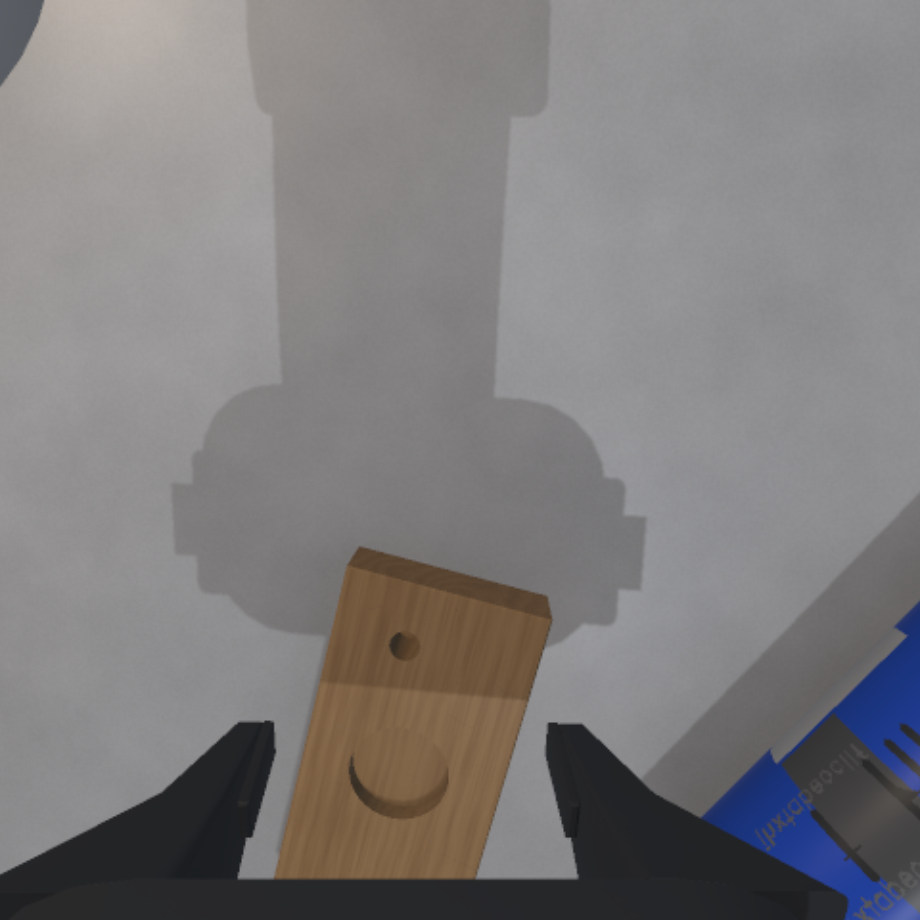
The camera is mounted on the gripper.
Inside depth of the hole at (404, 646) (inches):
0.5
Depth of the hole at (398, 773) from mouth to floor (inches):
0.2
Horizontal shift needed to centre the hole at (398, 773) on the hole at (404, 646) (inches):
1.4
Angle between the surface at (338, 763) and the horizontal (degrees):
1
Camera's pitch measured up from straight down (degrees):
10
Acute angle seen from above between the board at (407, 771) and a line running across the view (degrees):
76
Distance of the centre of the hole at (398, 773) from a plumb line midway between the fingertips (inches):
1.4
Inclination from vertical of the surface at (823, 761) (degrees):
11
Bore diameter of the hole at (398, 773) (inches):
1.0
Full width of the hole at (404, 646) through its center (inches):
0.3
